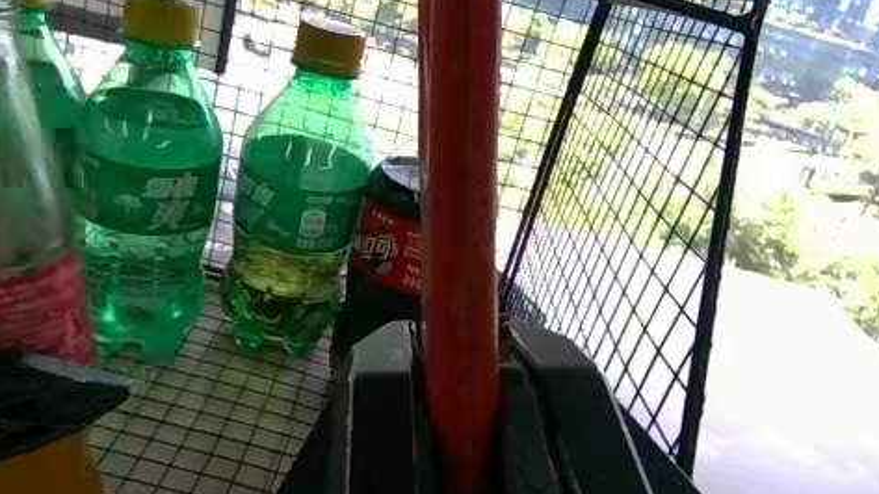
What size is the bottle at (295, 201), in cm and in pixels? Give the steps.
Actual span ≈ 16.0 cm
Endpoints: (261, 346), (338, 23)
Span in the image = √((338 − 261)² + (346 − 23)²) = 332 px
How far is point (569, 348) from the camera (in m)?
0.079
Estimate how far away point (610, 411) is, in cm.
6.9
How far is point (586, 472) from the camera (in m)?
0.062
